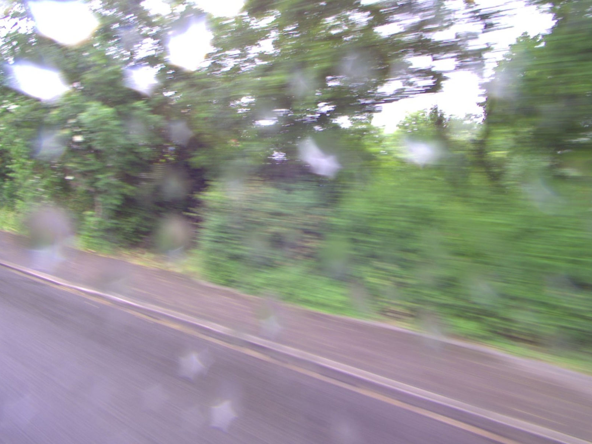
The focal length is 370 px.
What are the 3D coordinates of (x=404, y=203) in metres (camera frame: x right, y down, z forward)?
(1.65, -0.27, 5.57)

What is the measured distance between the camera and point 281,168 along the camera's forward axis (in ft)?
30.5

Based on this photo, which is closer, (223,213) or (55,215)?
(223,213)

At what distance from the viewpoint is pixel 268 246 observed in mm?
7090

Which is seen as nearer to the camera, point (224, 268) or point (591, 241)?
point (591, 241)

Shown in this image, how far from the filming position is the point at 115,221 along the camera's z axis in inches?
441

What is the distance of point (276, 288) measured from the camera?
6778 millimetres

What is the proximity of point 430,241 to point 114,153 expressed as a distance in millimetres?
8698

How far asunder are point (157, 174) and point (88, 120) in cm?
572

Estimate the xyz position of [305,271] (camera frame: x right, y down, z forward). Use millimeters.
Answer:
(182, 900, 6859)

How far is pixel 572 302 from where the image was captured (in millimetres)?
4677

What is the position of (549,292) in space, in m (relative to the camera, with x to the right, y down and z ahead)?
(3.40, 0.92, 4.88)

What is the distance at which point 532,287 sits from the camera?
5033 mm

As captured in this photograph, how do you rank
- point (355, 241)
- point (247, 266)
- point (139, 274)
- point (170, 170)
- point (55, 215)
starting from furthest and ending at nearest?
point (170, 170) > point (55, 215) > point (139, 274) > point (247, 266) > point (355, 241)

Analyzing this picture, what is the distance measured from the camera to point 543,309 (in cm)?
484

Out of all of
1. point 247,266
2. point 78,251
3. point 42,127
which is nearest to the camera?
point 247,266

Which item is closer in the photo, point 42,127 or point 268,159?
point 268,159

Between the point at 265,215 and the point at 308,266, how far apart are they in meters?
1.22

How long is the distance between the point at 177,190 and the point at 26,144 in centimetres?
470

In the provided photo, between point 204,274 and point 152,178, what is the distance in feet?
19.5

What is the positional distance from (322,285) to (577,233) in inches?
147

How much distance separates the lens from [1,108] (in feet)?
38.6

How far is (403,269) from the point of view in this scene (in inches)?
228
